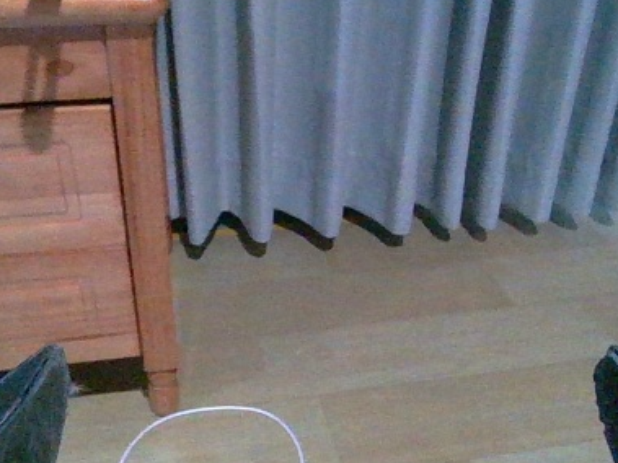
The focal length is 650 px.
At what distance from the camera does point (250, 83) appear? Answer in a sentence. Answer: It's about 885mm away.
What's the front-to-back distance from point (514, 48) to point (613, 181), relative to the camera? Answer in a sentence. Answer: I'd say 168mm.
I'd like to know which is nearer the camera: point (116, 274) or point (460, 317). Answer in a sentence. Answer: Pretty sure it's point (116, 274).
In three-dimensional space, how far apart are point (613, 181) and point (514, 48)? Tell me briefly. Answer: ~324mm
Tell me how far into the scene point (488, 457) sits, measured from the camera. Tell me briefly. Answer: Roughly 795mm.
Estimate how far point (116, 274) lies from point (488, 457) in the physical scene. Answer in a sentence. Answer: It's about 491mm.
